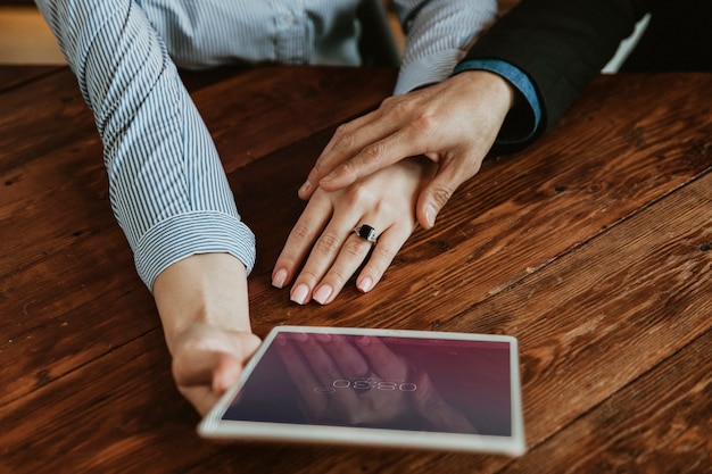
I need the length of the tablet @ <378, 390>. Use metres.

Approximately 0.231 metres.

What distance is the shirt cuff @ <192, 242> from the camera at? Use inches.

Approximately 38.5 inches.

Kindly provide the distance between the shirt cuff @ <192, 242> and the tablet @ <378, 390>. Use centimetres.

Approximately 24.5 centimetres.

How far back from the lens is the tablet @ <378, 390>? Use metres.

Approximately 0.836 metres.

